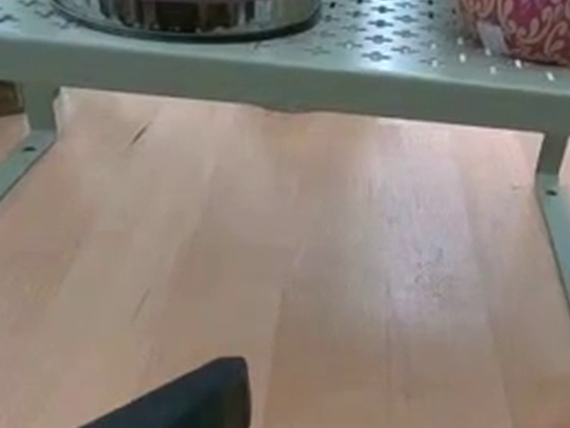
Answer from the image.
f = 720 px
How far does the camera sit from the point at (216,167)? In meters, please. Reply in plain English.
Roughly 0.425 meters.
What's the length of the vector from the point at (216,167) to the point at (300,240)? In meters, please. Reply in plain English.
About 0.087 meters apart.
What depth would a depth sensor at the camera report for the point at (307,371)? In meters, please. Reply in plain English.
I'd estimate 0.283 meters.
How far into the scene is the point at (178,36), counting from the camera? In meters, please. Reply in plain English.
0.198 meters, roughly.
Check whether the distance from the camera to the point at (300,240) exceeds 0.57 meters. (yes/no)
no
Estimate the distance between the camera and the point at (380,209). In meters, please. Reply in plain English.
0.388 meters or so.
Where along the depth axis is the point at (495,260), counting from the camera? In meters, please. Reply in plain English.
Maybe 0.347 meters.
